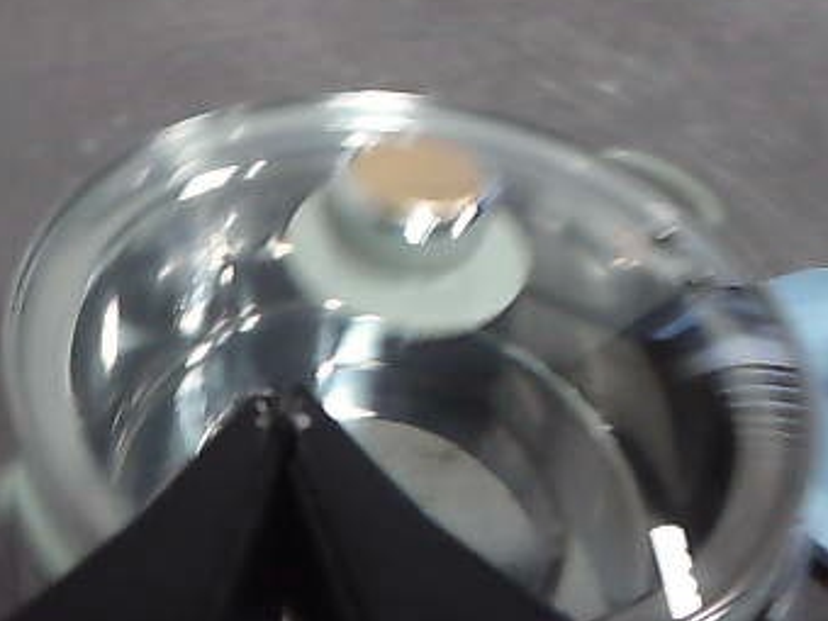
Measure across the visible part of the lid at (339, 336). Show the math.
Physical size: about 24.4 cm
Edges: (15, 290), (804, 402)
Size in the image = sqrt((804 - 15)^2 + (402 - 290)^2) = 797 px
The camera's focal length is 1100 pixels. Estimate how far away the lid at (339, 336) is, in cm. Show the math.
Distance = focal length * physical size / size in the image = 1100 * 24.4 / 797 = 33.7 cm
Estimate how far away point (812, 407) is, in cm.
33.0
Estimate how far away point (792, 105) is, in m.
0.69
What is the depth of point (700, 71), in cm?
72.2
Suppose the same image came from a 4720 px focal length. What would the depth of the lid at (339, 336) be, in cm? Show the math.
Distance = focal length * physical size / size in the image = 4720 * 24.4 / 797 = 144.5 cm
